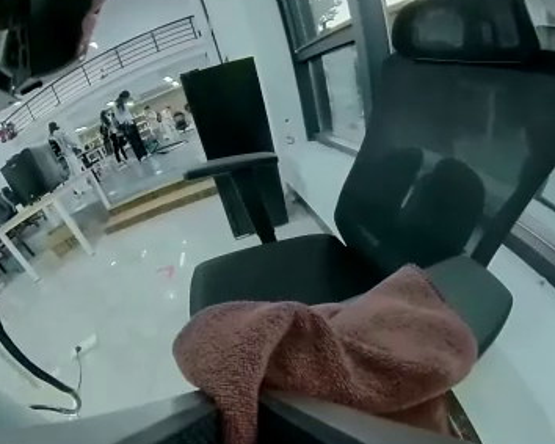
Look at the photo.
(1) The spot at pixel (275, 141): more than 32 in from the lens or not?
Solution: Yes
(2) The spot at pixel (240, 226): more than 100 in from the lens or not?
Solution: No
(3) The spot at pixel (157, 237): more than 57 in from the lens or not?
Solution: Yes
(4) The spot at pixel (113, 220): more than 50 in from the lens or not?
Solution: Yes
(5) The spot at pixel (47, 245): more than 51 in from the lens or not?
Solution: Yes
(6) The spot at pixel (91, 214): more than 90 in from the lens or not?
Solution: Yes
